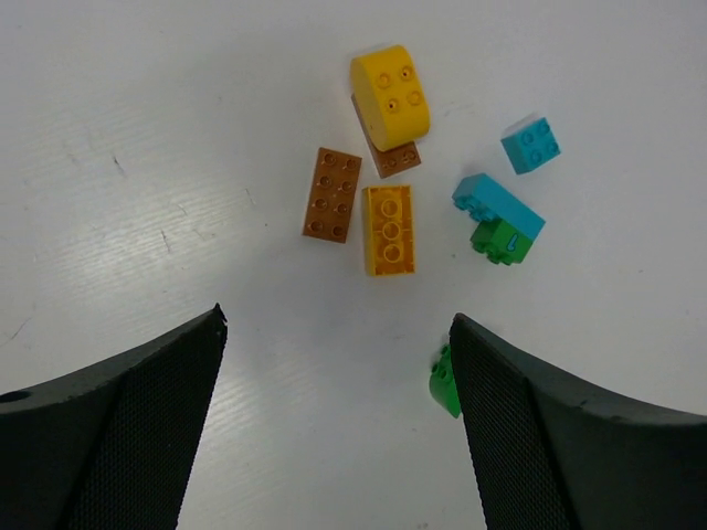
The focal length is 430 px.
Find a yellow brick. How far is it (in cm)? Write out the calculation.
Position in the image: (389, 94)
Endpoints: (375, 52), (404, 143)
Apparent span = sqrt((404 - 375)^2 + (143 - 52)^2) = 96 px
True span ≈ 6.0 cm
Distance from the camera = focal length * true span / apparent span = 430 * 6.0 / 96 = 26.9 cm
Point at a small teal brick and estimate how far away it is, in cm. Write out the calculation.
Position in the image: (530, 144)
Endpoints: (509, 157), (554, 135)
Apparent span = sqrt((554 - 509)^2 + (157 - 135)^2) = 50 px
True span ≈ 3.7 cm
Distance from the camera = focal length * true span / apparent span = 430 * 3.7 / 50 = 31.8 cm
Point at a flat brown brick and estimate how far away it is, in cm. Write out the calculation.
Position in the image: (333, 194)
Endpoints: (323, 238), (340, 153)
Apparent span = sqrt((340 - 323)^2 + (238 - 153)^2) = 87 px
True span ≈ 6.2 cm
Distance from the camera = focal length * true span / apparent span = 430 * 6.2 / 87 = 30.6 cm
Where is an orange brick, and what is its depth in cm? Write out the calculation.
Position in the image: (389, 230)
Endpoints: (387, 185), (390, 275)
Apparent span = sqrt((390 - 387)^2 + (275 - 185)^2) = 90 px
True span ≈ 6.4 cm
Distance from the camera = focal length * true span / apparent span = 430 * 6.4 / 90 = 30.6 cm
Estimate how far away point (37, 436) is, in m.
0.062
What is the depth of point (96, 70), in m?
0.275
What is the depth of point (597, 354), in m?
0.380
